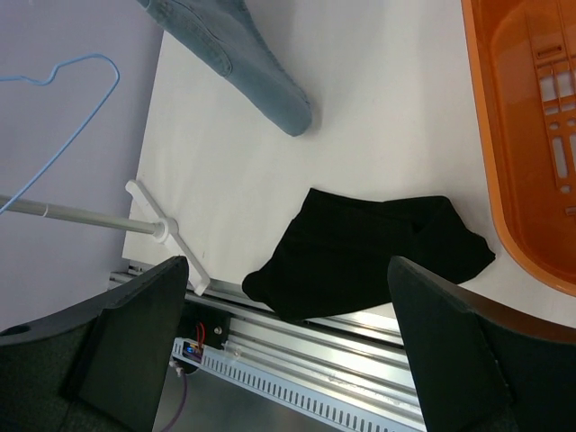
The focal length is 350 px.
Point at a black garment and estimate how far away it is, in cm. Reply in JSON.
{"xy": [327, 269], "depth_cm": 53.4}
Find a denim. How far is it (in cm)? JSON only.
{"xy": [217, 29], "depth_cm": 46.5}
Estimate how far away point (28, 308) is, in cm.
73.6
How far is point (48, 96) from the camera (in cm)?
73.0
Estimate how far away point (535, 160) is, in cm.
41.4
